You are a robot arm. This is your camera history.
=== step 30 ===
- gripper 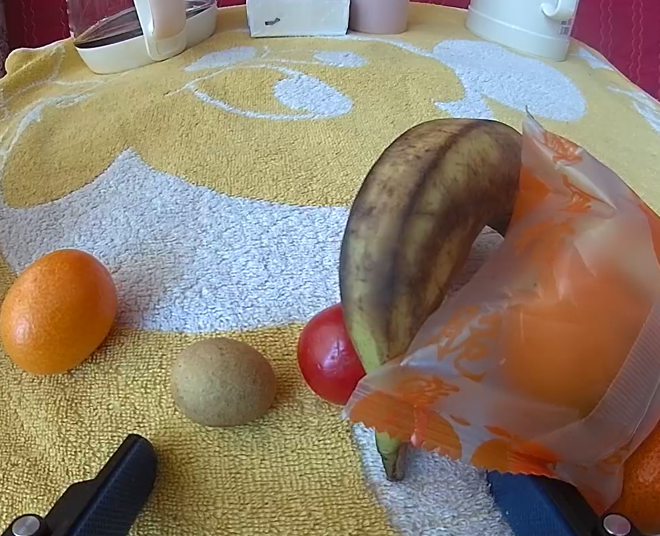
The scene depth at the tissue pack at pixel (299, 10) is 325 mm.
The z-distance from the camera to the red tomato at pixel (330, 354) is 104 mm.
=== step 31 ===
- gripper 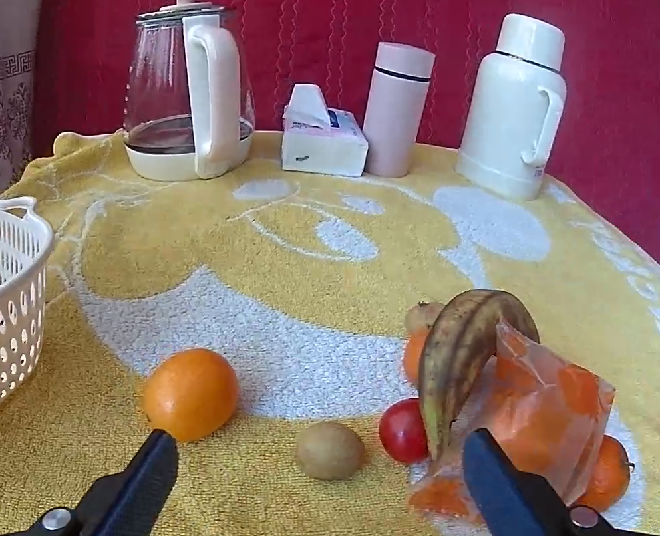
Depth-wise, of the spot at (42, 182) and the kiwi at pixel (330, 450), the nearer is the kiwi at pixel (330, 450).
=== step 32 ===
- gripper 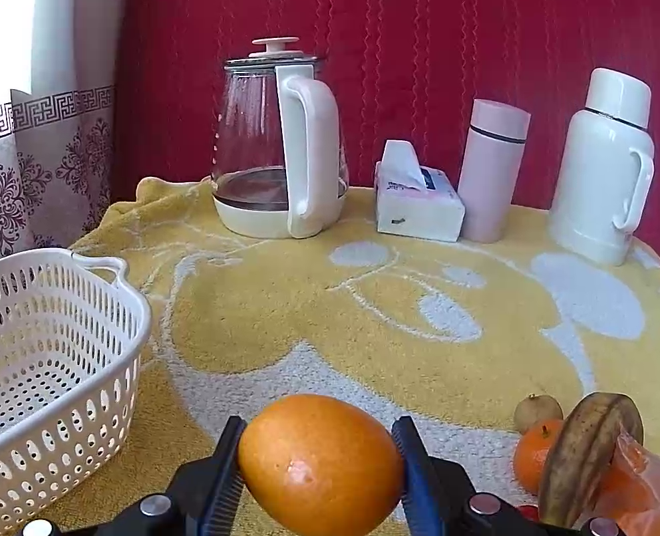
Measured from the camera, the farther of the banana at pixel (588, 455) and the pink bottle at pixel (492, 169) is the pink bottle.
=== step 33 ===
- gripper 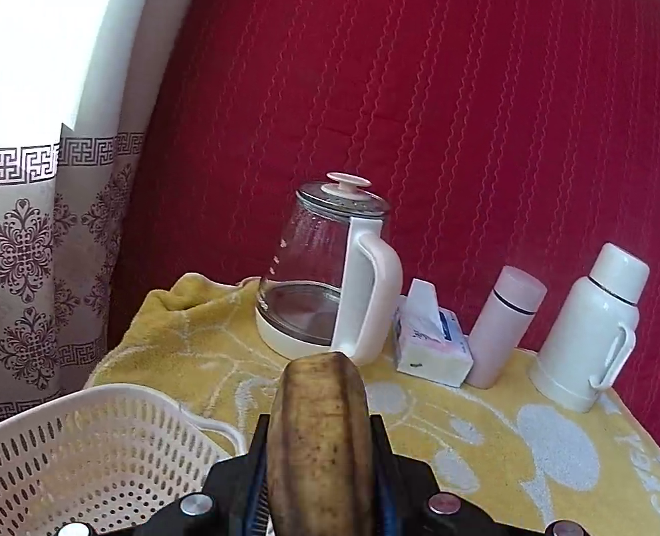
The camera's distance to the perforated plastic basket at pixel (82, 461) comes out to 210 mm.
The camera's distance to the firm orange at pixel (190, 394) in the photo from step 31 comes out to 153 mm.
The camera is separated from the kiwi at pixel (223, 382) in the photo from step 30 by 97 mm.
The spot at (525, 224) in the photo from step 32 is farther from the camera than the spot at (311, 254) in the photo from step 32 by 130 mm.
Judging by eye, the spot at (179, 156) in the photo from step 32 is 832 mm from the camera.
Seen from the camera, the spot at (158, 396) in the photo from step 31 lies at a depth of 150 mm.
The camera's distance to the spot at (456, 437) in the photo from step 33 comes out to 384 mm.
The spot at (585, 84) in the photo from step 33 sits 840 mm from the camera.
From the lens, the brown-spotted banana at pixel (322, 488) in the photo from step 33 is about 84 mm away.
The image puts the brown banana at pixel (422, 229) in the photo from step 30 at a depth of 84 mm.
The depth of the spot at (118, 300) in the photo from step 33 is 897 mm.
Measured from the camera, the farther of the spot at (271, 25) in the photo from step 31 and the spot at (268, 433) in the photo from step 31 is the spot at (271, 25) in the photo from step 31.
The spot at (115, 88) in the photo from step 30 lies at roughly 273 mm from the camera.
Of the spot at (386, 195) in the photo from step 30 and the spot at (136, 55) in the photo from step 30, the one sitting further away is the spot at (136, 55) in the photo from step 30.
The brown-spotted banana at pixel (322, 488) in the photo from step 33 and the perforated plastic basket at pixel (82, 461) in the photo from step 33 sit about 218 mm from each other.
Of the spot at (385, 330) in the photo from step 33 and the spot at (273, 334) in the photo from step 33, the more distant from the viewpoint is the spot at (273, 334) in the photo from step 33.
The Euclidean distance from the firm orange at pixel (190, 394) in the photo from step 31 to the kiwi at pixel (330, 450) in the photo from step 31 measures 61 mm.
